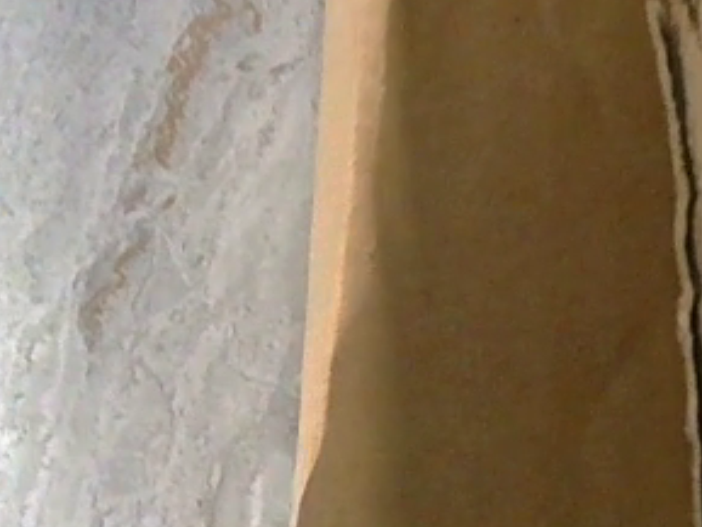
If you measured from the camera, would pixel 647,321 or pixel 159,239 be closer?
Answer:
Going with pixel 647,321.
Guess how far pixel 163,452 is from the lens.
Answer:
Estimated at 0.259 m.
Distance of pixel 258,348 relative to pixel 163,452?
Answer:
I'd say 0.036 m.
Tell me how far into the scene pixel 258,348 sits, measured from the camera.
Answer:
I'd say 0.264 m.
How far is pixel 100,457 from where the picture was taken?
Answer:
The depth is 0.261 m.
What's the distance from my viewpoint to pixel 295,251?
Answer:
Approximately 0.270 m.
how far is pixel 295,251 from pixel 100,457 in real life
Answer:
Around 0.073 m.
